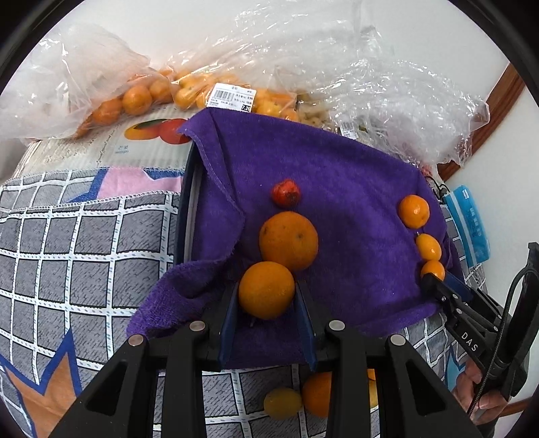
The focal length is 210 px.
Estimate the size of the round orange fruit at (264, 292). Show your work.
Real span ≈ 3.1 cm
Edge pixels: (253, 315), (279, 264)
Span in pixels = √((279 - 253)² + (315 - 264)²) = 57 px
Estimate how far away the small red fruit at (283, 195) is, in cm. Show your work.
Real span ≈ 2.3 cm
Edge pixels: (273, 201), (299, 187)
Span in pixels = √((299 - 273)² + (201 - 187)²) = 30 px
Distance = focal length · real span / span in pixels = 210 · 2.3 / 30 = 16.1 cm
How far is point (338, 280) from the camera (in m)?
0.158
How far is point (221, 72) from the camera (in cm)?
18.9
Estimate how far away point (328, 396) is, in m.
0.093
